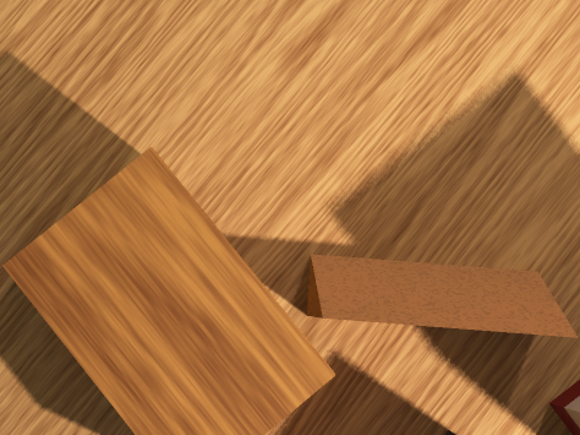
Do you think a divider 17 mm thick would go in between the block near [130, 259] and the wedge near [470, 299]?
no
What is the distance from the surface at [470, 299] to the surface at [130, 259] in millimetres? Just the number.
153
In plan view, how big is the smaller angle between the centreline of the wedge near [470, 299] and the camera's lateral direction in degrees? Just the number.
4
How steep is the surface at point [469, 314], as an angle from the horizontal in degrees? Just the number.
65
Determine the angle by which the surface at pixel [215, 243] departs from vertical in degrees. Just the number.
90
